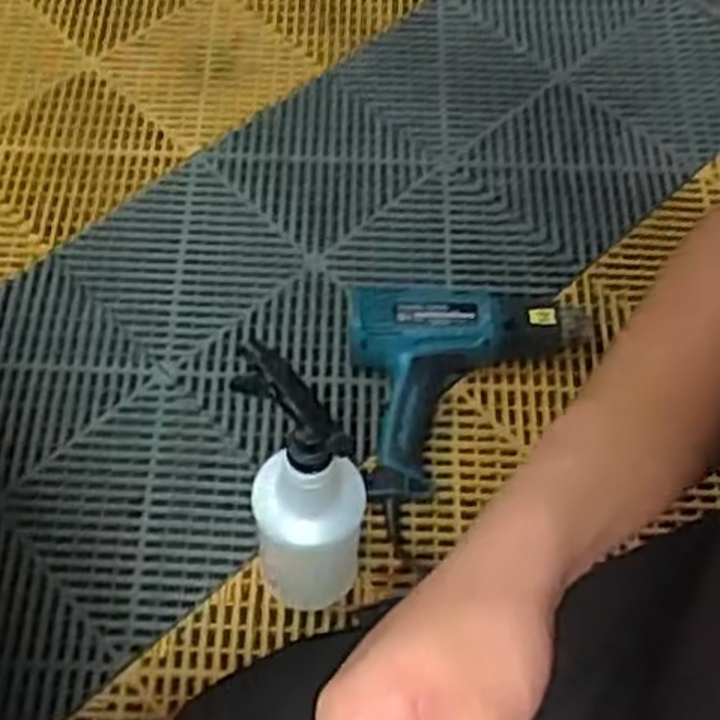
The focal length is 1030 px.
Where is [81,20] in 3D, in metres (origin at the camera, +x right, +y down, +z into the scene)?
(-0.344, -0.420, 1.246)

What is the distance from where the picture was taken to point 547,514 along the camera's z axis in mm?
404

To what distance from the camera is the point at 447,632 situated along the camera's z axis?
14.90 inches

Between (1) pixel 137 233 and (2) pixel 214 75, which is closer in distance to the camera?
(1) pixel 137 233

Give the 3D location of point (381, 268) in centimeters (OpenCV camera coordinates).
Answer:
(2.2, -9.4, 106.2)

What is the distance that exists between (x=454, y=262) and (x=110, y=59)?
0.503 m

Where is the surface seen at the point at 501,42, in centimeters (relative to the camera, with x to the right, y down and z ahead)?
(17.1, -38.3, 124.1)

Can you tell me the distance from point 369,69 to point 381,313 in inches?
15.01

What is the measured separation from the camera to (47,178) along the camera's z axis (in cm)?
112.6

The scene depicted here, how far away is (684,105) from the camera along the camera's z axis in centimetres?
118.7

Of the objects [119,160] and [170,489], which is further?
[119,160]

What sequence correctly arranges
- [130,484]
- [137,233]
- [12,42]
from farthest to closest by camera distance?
[12,42] > [137,233] > [130,484]

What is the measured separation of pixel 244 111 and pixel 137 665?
25.21 inches

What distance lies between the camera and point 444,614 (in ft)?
1.260

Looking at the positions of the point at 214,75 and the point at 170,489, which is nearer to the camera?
the point at 170,489

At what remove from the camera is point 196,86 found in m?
1.204

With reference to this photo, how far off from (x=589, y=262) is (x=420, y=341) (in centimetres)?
24.0

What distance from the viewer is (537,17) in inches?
49.42

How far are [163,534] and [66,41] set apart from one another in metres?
0.641

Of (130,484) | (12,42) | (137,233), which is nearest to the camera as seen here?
(130,484)

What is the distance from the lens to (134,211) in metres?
1.102

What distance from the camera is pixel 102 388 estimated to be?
0.986 metres

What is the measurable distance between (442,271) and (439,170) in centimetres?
14.3
